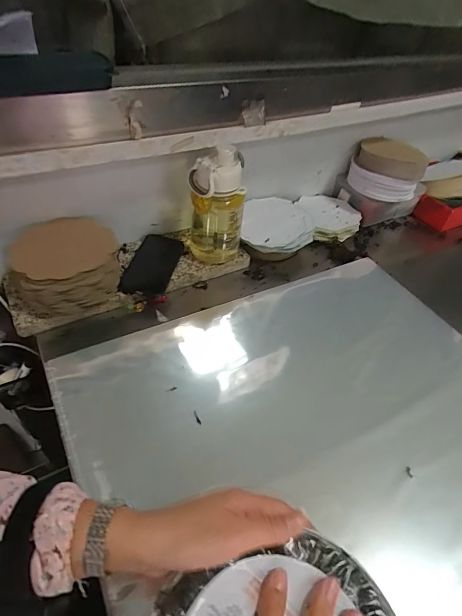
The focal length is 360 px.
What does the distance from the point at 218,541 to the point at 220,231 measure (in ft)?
1.571

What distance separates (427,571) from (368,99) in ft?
2.518

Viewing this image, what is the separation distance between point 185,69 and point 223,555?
2.066ft

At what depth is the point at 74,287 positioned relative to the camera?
50.0 centimetres

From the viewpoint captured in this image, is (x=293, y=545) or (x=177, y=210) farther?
(x=177, y=210)

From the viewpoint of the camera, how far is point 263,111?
0.605 metres

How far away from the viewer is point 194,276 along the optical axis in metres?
0.651

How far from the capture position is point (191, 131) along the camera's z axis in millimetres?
557

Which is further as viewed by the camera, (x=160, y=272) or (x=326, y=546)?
(x=160, y=272)

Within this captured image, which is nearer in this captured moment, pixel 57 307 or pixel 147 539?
pixel 147 539

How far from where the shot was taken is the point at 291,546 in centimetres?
31.0

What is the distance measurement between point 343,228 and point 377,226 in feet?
0.483

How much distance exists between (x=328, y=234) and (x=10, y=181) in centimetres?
58.2

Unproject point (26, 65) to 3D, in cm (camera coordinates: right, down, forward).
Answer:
(-24.4, -28.9, 43.3)

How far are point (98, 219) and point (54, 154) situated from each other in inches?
6.23

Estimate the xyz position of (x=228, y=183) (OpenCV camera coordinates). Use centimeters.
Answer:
(-0.4, -19.6, 57.1)

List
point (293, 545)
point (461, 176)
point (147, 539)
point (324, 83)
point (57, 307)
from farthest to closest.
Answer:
point (461, 176) → point (324, 83) → point (57, 307) → point (293, 545) → point (147, 539)

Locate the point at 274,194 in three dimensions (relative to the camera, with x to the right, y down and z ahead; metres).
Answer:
(0.098, -0.256, 0.816)

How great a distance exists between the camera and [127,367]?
571 millimetres

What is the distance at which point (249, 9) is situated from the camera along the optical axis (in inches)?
27.05

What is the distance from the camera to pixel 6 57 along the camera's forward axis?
1.375 feet

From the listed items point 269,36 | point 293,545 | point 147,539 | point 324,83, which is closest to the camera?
point 147,539

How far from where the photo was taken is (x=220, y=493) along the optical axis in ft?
1.062
